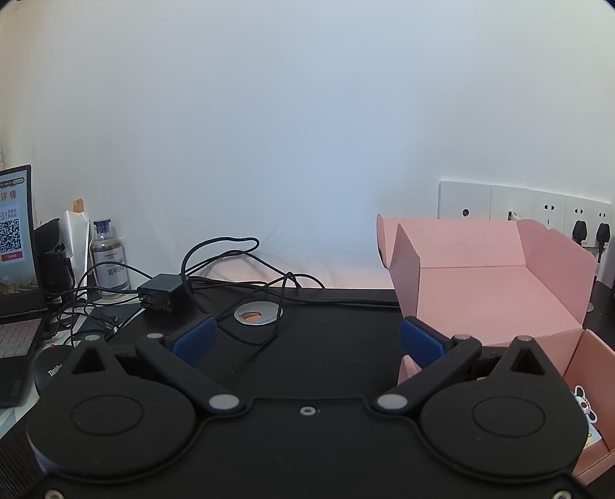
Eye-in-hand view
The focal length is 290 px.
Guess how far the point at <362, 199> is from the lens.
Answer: About 0.395 m
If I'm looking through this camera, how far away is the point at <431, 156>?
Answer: About 0.366 m
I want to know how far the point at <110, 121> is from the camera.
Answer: About 0.411 m
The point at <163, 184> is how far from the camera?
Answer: About 0.428 m
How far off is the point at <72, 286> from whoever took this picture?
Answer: About 0.390 m
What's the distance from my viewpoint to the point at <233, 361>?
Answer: About 0.248 m
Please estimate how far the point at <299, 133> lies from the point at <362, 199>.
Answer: About 0.129 m
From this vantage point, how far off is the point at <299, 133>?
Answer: About 0.384 m
